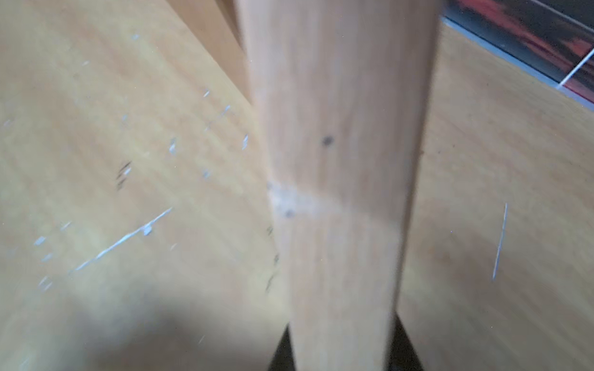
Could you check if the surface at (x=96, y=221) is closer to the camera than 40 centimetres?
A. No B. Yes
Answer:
B
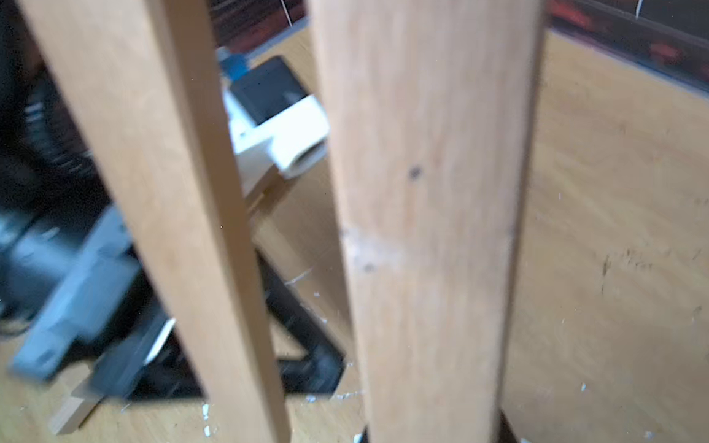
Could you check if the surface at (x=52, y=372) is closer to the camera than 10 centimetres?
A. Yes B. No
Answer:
B
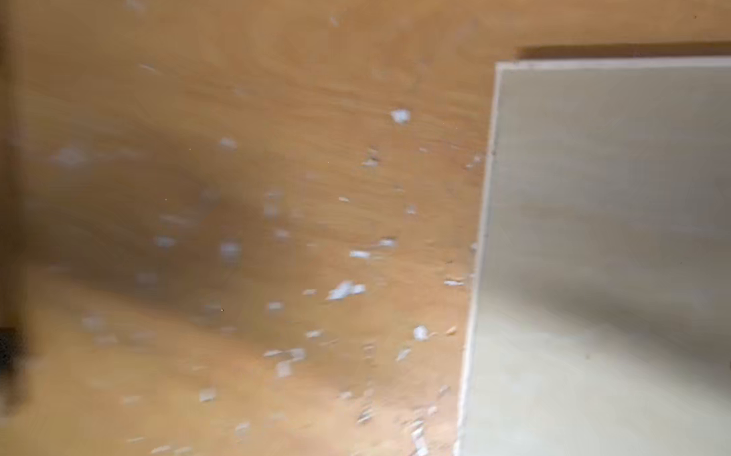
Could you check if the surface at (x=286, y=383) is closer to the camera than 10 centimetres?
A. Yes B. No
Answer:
B
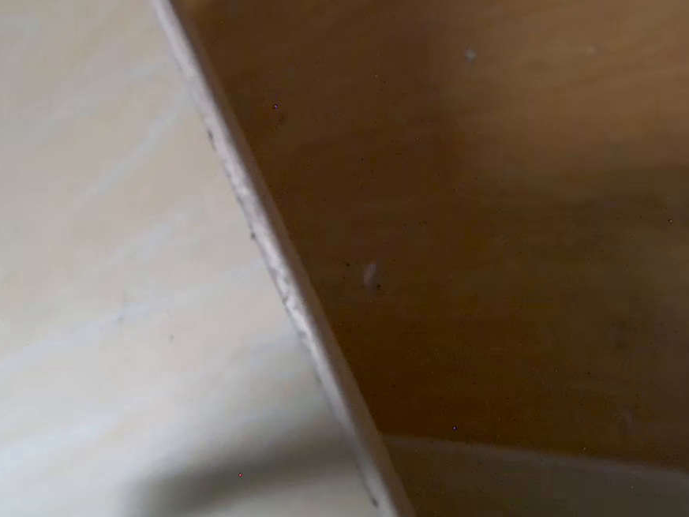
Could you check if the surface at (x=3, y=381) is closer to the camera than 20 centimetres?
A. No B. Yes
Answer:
B
